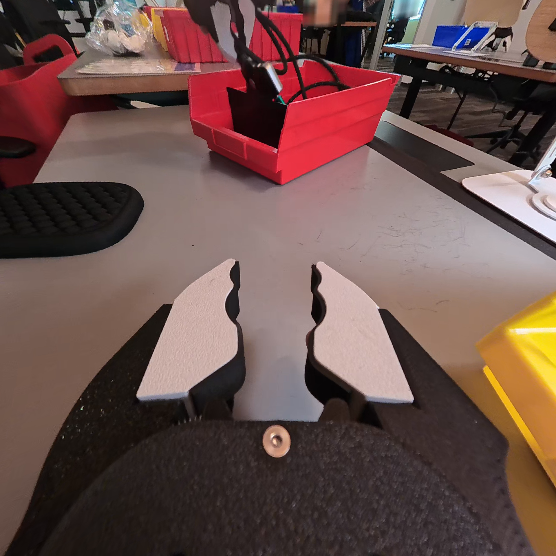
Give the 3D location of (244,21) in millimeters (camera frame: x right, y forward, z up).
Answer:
(-46, 322, 354)

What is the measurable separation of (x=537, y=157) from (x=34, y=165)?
3.283 metres

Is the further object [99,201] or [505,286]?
[99,201]

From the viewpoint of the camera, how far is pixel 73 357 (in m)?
0.174

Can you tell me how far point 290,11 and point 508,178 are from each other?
399.7cm

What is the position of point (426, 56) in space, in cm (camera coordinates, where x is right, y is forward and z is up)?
(93.8, 147.4, 140.1)

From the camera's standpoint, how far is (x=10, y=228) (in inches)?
9.41

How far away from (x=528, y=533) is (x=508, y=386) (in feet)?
0.229

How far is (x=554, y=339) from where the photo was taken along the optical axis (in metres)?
0.142

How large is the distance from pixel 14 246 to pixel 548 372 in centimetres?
42.4

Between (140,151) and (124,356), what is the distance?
1.551 feet

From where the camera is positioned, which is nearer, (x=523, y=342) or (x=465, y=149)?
(x=523, y=342)

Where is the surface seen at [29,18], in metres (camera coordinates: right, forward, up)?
(-2.024, 1.899, 2.111)

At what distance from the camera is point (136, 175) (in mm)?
361

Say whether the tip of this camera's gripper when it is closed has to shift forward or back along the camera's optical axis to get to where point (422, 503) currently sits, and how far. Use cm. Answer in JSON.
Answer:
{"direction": "back", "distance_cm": 10.2}

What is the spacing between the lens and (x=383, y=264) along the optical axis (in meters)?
0.245

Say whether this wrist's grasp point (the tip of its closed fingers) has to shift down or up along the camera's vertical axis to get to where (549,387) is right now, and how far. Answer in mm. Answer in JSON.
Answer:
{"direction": "down", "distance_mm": 63}

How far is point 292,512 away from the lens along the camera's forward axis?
40 mm

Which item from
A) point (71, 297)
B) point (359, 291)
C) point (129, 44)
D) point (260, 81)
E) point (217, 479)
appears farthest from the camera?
point (129, 44)

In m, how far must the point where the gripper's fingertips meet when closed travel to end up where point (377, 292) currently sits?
0.124

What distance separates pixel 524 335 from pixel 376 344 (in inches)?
4.90

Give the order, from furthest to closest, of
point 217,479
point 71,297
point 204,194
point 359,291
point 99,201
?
point 204,194 → point 99,201 → point 71,297 → point 359,291 → point 217,479

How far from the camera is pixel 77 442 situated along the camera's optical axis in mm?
52

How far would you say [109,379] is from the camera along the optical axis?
0.211 feet

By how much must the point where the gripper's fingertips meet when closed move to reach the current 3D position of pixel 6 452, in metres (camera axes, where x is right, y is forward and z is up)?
(-0.158, -0.008, -0.110)

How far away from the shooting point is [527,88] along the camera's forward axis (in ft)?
3.897

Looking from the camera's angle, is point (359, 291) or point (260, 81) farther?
point (260, 81)
